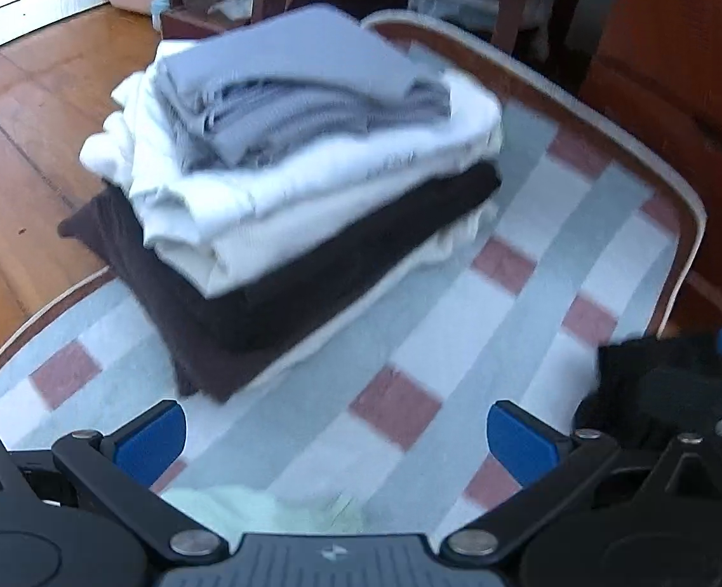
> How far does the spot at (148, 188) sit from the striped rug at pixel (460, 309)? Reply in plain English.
About 34.9 cm apart.
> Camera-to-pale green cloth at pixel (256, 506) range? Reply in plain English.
Its depth is about 34.3 cm.
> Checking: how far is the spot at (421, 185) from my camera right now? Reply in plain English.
40.8 cm or so.
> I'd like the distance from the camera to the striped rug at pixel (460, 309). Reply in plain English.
Maybe 51.9 cm.
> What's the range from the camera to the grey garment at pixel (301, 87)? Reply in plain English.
Approximately 28.3 cm.
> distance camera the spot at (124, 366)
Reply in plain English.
Approximately 40.3 cm.
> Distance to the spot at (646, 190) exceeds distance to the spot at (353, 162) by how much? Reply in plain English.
Just about 13.9 cm.
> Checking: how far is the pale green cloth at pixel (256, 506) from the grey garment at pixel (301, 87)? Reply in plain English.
Straight line: 30.9 cm.
